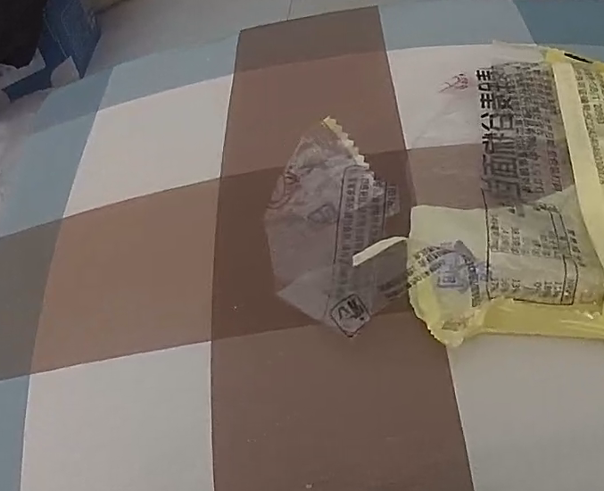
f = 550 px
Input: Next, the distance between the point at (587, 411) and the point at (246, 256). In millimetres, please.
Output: 106mm
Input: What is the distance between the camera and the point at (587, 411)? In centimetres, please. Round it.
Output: 12cm
